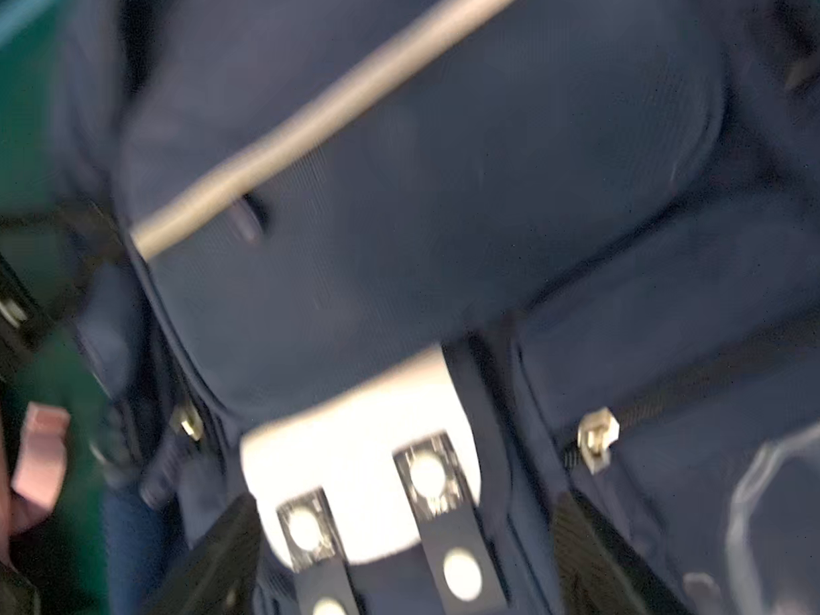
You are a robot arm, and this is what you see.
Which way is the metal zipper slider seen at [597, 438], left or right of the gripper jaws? right
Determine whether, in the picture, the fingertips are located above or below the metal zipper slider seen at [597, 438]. below
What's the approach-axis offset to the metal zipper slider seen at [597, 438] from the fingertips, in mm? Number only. 80
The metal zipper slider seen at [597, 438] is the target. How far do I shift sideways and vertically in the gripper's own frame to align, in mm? 84 right, then 53 down
